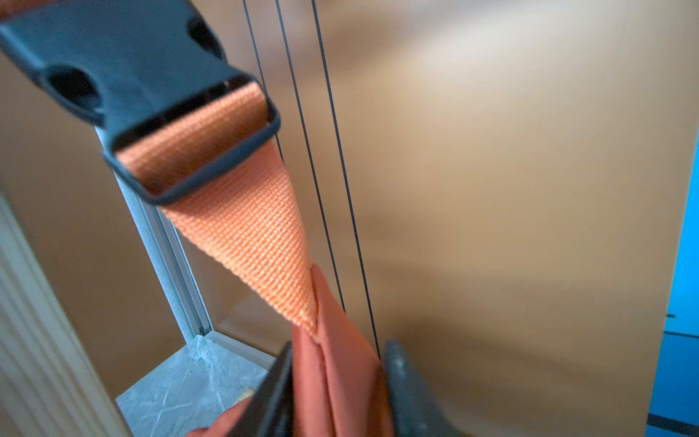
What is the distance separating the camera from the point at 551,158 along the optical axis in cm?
14.9

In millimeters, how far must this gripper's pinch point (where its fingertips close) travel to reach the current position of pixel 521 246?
151

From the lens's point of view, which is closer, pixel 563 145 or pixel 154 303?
pixel 563 145

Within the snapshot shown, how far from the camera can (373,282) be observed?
0.820 feet

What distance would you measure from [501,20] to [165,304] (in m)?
0.612

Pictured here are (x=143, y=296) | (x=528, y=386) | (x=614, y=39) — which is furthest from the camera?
(x=143, y=296)

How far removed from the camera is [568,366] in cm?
18.3

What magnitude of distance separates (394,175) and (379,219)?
0.135 feet

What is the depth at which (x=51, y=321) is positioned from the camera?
0.141m

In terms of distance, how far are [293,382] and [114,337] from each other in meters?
0.534

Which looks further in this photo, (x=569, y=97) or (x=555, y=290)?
(x=555, y=290)

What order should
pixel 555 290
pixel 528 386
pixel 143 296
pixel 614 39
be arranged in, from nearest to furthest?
pixel 614 39
pixel 555 290
pixel 528 386
pixel 143 296

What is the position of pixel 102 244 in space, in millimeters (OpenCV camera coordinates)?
(-396, 48, 404)

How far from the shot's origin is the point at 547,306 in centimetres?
17.6

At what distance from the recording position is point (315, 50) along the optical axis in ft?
0.665

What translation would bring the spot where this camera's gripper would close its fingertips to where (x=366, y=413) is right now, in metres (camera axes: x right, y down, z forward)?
(0.005, -0.004, -0.035)

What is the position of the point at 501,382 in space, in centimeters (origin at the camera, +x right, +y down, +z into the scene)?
(14.0, 13.8, 21.4)

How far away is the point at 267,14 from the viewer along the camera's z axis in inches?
8.49

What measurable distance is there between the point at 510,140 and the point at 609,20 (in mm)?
63

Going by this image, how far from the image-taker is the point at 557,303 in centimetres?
17.2

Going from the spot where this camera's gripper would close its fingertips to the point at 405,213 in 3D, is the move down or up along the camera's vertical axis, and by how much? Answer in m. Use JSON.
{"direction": "up", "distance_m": 0.051}

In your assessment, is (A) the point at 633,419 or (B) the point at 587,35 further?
(A) the point at 633,419

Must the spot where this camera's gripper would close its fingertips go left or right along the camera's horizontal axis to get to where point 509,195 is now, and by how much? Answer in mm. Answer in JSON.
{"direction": "right", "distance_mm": 113}

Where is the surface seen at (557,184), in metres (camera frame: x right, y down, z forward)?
(0.134, -0.017, 0.152)

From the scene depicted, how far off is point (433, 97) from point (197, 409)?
0.437 m

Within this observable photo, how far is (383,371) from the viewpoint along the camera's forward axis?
7.3 cm

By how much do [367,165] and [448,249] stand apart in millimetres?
93
